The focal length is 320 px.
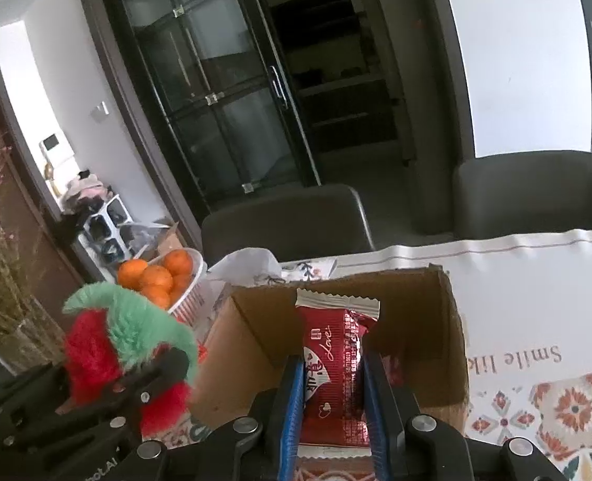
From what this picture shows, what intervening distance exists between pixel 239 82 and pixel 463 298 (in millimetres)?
1357

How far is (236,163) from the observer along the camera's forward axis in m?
1.622

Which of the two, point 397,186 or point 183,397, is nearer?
point 183,397

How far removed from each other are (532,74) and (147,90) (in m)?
1.775

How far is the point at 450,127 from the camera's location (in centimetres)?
132.5

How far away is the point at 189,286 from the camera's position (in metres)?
0.550

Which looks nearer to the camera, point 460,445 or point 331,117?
point 460,445

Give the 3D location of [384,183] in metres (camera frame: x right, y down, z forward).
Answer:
(0.665, -0.446, 2.381)

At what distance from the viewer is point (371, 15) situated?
1165mm

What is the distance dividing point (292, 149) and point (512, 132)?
0.986 m

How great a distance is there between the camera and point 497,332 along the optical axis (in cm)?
34.8

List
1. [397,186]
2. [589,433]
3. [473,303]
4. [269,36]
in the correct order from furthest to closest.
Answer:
[397,186]
[269,36]
[473,303]
[589,433]

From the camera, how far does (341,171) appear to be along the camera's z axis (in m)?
2.860

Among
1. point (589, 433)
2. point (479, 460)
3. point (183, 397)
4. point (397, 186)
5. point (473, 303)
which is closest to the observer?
point (479, 460)

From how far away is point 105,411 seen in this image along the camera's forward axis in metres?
0.100

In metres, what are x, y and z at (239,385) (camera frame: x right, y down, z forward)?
(-0.067, 0.161, 0.333)

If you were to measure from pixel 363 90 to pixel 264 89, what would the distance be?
1771mm

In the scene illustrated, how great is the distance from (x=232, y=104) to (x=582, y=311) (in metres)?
1.528

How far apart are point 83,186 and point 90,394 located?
1954 millimetres

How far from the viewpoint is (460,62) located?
975mm

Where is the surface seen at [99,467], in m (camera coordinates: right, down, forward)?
(-0.065, 0.067, 0.068)

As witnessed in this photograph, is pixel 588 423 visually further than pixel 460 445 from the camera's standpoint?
Yes

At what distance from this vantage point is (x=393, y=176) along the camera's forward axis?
2.445m
